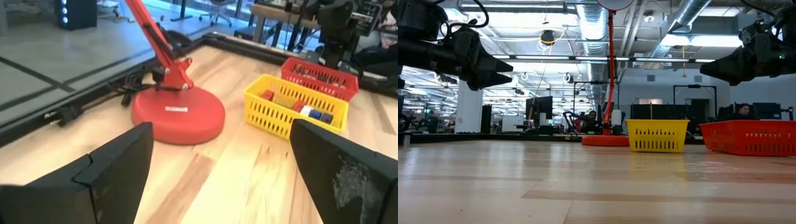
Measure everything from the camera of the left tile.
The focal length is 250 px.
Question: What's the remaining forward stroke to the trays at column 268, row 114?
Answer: 25.8 centimetres.

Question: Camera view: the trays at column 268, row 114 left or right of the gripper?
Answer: Right.

